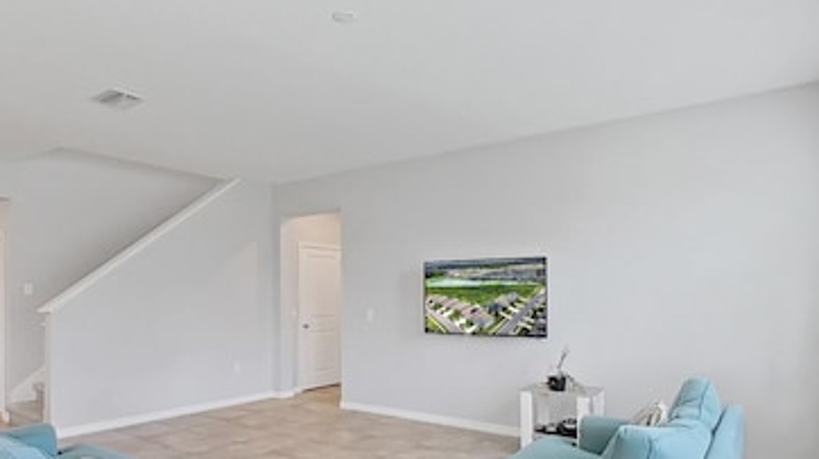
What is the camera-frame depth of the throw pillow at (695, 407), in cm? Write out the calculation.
Edges: (672, 400), (723, 411)
True size across the view ≈ 22.9 cm
Apparent size = √((723 - 672)² + (411 - 400)²) = 52 px
Focal length ≈ 580 px
Distance = focal length × true size / apparent size = 580 × 22.9 / 52 = 255.4 cm
